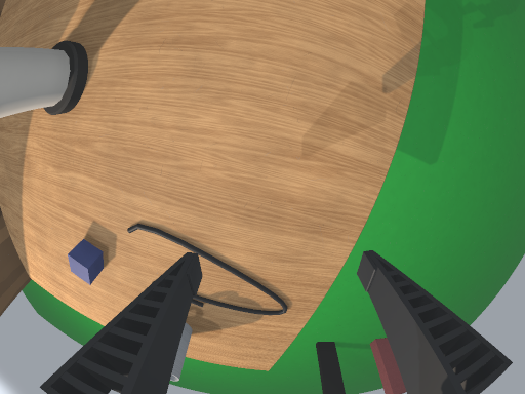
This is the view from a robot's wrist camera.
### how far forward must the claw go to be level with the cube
Approximately 0.082m.

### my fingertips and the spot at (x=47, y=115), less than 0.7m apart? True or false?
True

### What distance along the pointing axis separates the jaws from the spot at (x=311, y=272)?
0.109m more.

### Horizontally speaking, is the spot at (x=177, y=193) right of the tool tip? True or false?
False

